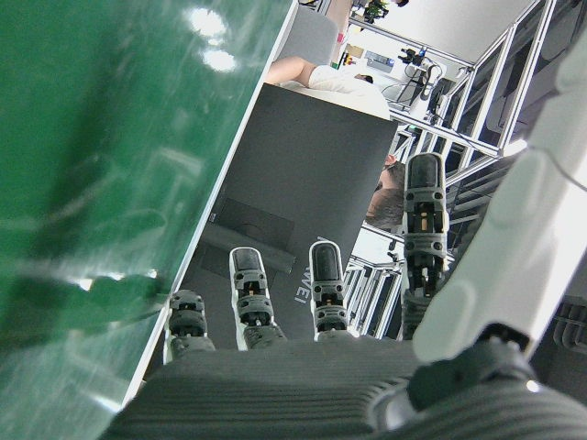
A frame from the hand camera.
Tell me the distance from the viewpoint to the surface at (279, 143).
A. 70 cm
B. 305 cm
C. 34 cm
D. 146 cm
A
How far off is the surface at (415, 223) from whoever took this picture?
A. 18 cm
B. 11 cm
A
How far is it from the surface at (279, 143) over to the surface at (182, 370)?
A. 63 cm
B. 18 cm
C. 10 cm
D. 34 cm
A
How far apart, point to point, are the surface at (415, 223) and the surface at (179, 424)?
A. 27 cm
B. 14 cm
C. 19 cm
B
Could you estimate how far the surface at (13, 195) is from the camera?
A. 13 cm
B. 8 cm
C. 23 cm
B
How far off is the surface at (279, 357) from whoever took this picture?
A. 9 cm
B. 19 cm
A
